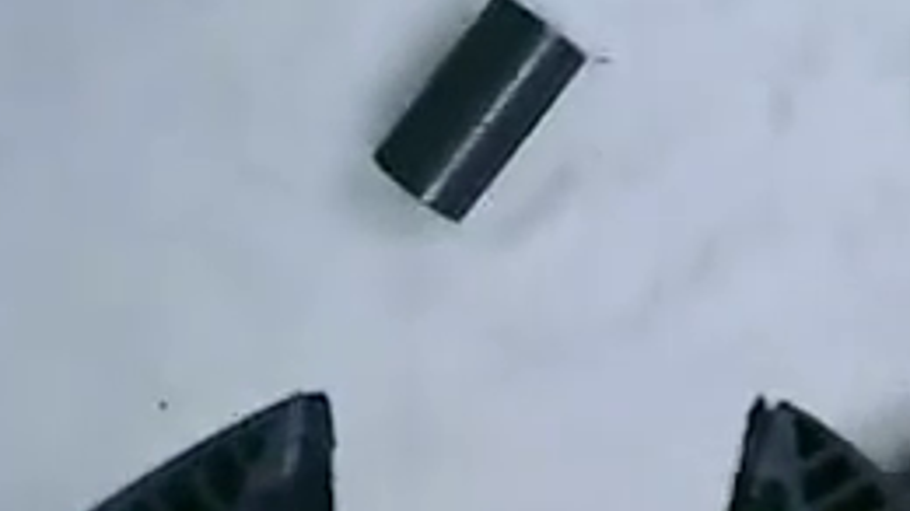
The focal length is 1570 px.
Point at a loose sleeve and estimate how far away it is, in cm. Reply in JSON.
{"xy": [477, 106], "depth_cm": 24.5}
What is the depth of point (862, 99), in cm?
24.8
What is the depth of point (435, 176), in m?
0.246
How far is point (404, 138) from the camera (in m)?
0.248
